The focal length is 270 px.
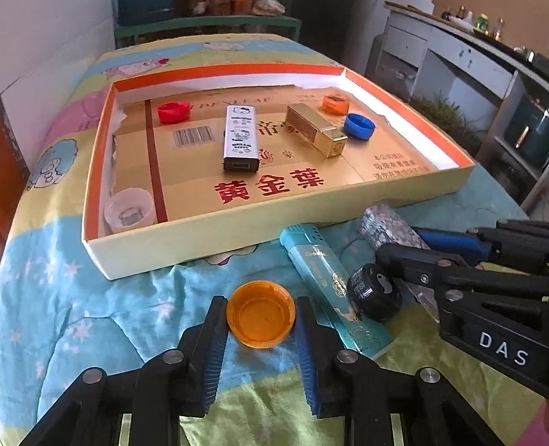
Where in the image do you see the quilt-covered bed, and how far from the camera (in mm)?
(59,311), 105 mm

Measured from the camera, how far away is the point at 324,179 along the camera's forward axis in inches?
7.79

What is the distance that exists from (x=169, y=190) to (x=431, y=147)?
251 millimetres

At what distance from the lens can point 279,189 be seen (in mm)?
183

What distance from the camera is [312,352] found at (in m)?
0.080

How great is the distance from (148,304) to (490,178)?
0.379 metres

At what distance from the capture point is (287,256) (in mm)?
148

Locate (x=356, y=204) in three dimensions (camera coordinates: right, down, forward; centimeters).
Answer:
(5.0, -1.1, 16.2)

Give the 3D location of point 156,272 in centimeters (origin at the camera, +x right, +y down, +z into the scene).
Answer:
(-6.0, 2.5, 13.0)

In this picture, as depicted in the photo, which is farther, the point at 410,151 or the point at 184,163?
the point at 410,151

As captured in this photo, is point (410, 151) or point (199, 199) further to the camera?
point (410, 151)

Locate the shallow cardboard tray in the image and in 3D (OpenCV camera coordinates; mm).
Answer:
(197, 249), at (-38, 13, 132)

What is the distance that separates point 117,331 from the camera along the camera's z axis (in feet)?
0.350

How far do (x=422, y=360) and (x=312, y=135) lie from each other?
0.184 meters

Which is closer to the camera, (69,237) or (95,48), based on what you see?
(69,237)

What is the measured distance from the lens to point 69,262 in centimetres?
12.3

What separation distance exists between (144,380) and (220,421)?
1.96 inches

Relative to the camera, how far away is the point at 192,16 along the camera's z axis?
0.889 metres

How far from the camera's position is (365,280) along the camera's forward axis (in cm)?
12.3
